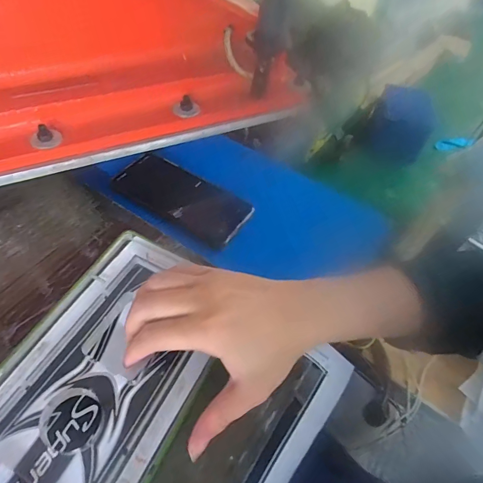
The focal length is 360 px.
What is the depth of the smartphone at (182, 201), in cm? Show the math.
Edge pixels: (126, 166), (237, 231)
Physical size parallel to the image plane ~ 15.2 cm
Apparent size = sqrt((237 - 126)**2 + (231 - 166)**2) = 129 px
Distance = focal length * physical size / apparent size = 360 * 15.2 / 129 = 42.4 cm
